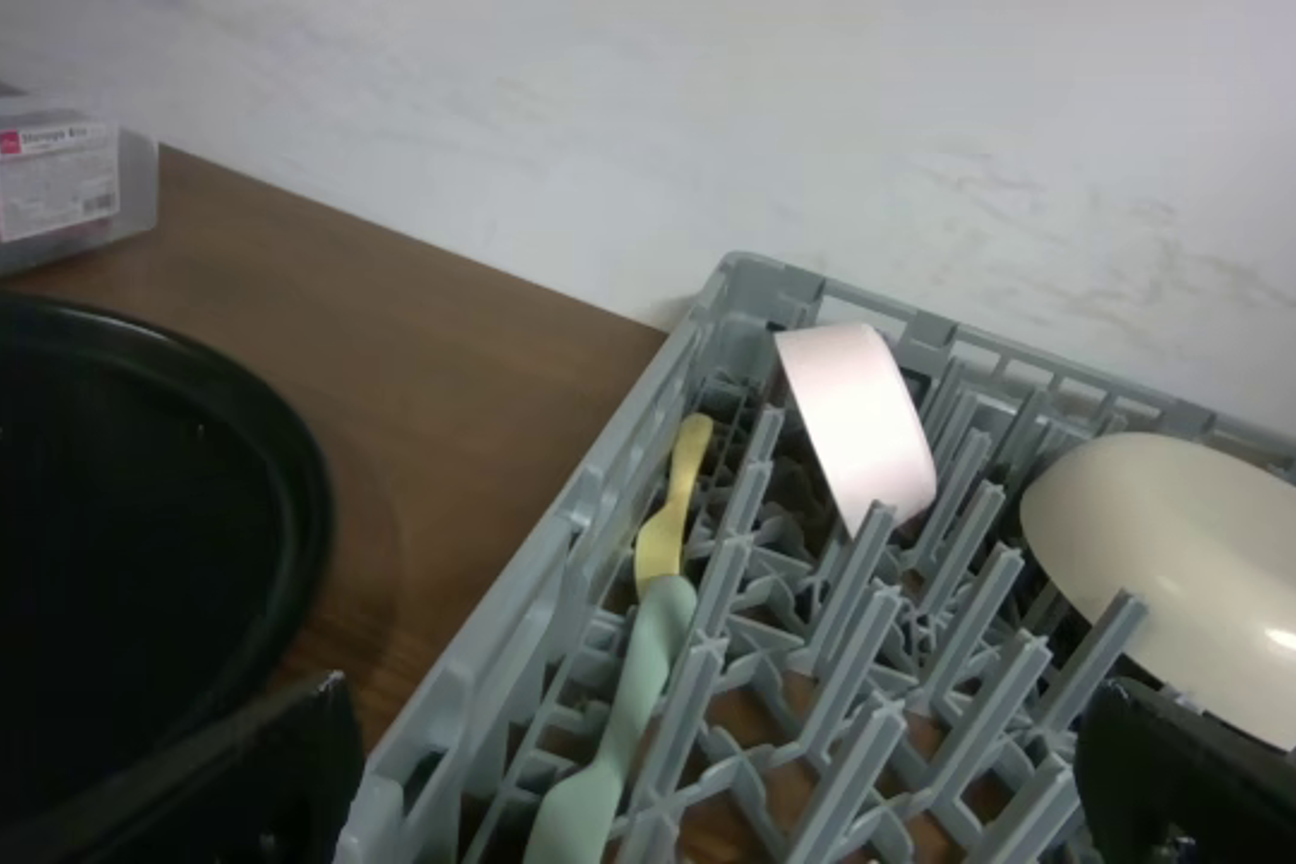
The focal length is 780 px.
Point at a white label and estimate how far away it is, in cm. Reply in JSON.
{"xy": [58, 159], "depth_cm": 43.6}
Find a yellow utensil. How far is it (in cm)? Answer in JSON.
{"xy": [661, 538], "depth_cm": 36.2}
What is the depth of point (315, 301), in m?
0.524
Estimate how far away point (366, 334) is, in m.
0.504
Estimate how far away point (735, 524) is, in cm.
38.9
